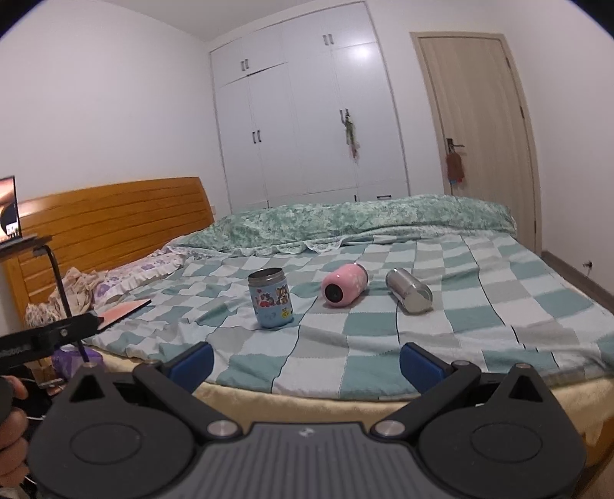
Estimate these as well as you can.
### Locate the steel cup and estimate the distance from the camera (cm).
(409,290), 55 centimeters

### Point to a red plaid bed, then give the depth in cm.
I can't spot any red plaid bed.

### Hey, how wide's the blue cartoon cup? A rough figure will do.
That'd be about 8 centimeters.

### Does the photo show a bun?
no

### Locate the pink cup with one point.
(344,284)

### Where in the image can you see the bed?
(499,307)

